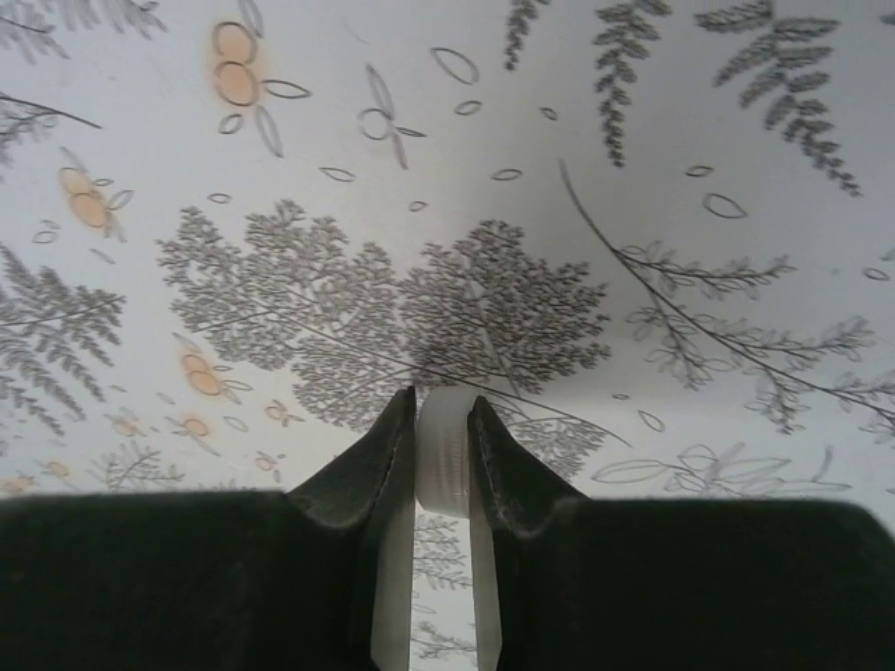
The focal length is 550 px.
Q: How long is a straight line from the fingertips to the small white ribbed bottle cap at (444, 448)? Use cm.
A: 1.7
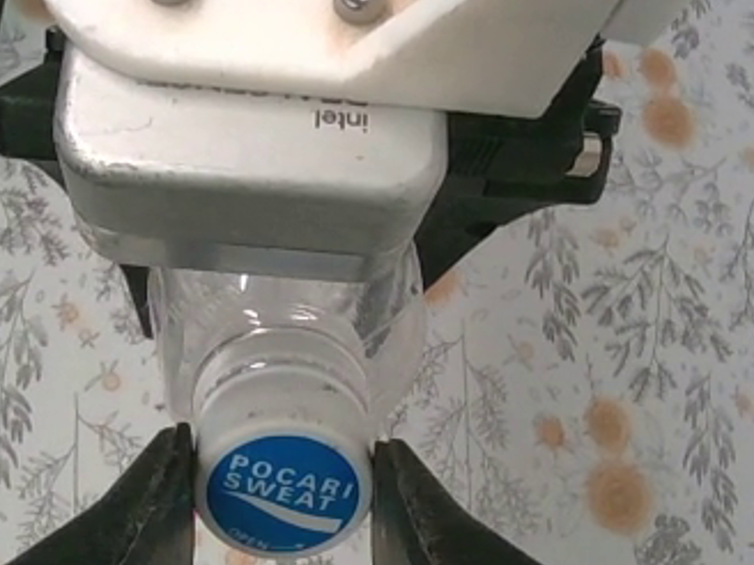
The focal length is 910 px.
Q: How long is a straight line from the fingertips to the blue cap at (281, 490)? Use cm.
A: 0.8
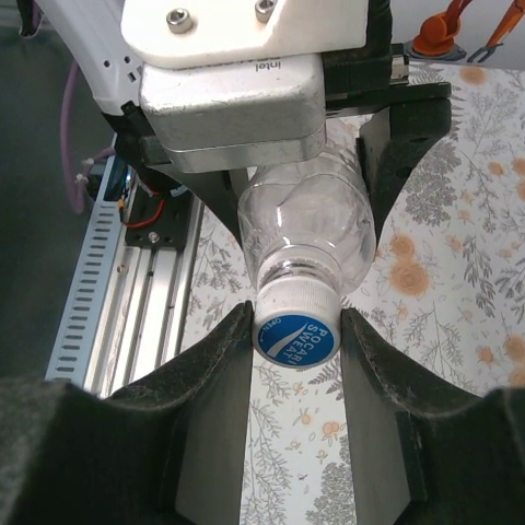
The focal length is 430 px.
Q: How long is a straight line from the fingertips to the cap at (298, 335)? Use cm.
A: 1.4
